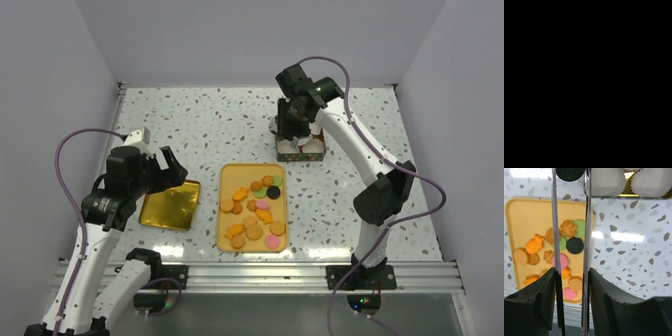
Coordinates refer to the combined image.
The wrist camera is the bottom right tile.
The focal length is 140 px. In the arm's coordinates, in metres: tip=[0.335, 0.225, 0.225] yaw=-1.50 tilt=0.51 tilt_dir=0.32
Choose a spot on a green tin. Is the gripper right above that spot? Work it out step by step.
Green tin: at (634, 182)
Going straight down, the gripper lands at: (585, 230)
Error right in the picture ≈ 0.095 m
Error up in the picture ≈ 0.103 m
Picture right, in the arm's axes = (cos(yaw), sin(yaw)) = (cos(-1.50), sin(-1.50)) = (0.071, -0.997)
Picture up, in the arm's axes = (-sin(yaw), cos(yaw)) = (0.997, 0.071)
Move = error right * picture right + error up * picture up = 0.095 * (0.071, -0.997) + 0.103 * (0.997, 0.071) = (0.109, -0.087) m
Target = tip + move = (0.335, 0.225) + (0.109, -0.087) = (0.444, 0.138) m
Length of the move = sqrt(0.109^2 + (-0.087)^2) = 0.139 m
Lined up (within 0.02 m)? 0.139 >= 0.02, so no
